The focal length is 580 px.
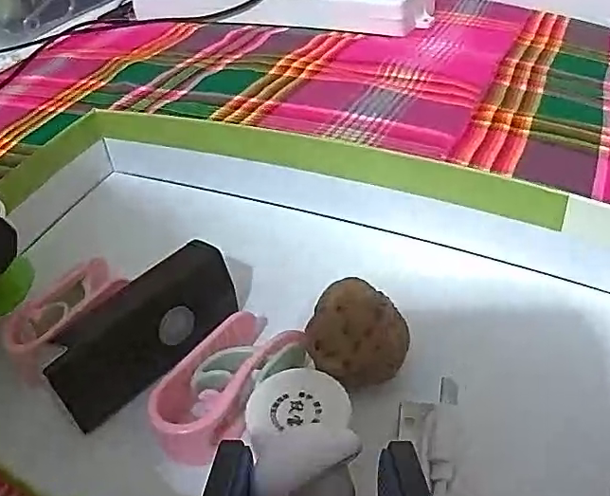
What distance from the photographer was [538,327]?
0.577ft

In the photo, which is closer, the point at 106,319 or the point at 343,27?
the point at 106,319

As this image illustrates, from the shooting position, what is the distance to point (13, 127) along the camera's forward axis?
1.121 ft

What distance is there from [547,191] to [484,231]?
2.9 cm

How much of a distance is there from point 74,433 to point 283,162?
0.405 ft

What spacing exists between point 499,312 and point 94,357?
5.00 inches

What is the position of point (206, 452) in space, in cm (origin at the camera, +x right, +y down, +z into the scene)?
(-2.6, 5.4, 14.7)

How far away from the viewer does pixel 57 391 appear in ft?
0.483

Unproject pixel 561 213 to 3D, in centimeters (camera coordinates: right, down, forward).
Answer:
(8.2, -1.2, 17.5)

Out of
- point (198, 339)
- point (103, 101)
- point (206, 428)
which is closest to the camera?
point (206, 428)

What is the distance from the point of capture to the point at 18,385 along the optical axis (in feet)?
0.585

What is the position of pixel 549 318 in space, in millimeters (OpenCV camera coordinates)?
(80, 22, 178)

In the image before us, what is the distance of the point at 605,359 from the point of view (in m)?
0.163

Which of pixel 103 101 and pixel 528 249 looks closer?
pixel 528 249

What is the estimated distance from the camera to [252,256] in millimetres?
216

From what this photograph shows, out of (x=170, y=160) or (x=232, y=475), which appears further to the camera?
(x=170, y=160)

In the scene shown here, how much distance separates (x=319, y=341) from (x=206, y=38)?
336 millimetres

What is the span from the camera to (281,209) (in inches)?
9.25

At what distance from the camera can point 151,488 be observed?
0.147m

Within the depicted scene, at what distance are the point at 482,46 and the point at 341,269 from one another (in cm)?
24.4

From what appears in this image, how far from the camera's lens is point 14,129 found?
339 mm

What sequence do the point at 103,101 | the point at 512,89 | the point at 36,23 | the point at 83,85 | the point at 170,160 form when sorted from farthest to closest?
the point at 36,23, the point at 83,85, the point at 103,101, the point at 512,89, the point at 170,160

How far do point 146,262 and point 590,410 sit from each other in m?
0.166
